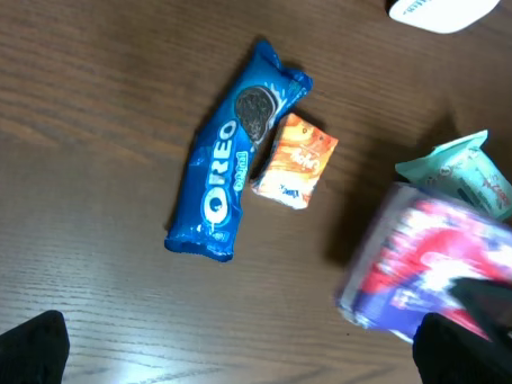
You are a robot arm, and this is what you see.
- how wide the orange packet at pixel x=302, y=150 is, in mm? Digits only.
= 50
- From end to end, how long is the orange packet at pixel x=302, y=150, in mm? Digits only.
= 71
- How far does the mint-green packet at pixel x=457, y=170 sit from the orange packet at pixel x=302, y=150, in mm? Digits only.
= 165
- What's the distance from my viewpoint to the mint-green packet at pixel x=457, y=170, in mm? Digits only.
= 355
